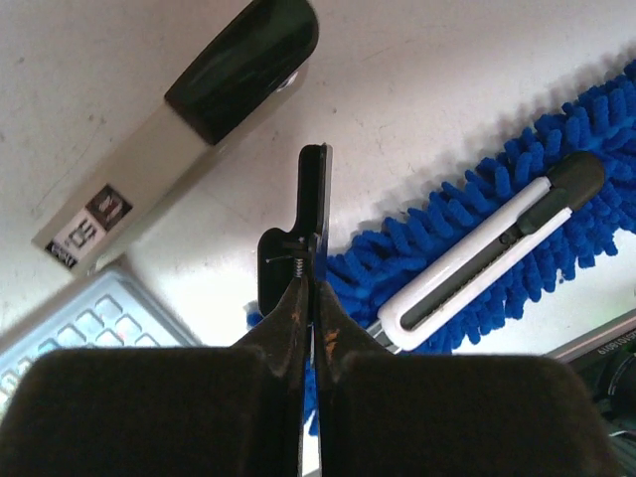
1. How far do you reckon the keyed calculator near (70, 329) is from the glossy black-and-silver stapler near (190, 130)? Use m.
It comes to 0.110 m.
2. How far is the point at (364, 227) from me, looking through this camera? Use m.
It's about 0.228 m away.
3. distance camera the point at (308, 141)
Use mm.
211 mm, roughly.
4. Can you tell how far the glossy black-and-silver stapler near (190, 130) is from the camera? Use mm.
148 mm or so.
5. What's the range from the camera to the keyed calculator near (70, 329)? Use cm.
Roughly 18.0 cm.
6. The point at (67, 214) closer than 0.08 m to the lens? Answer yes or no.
No.
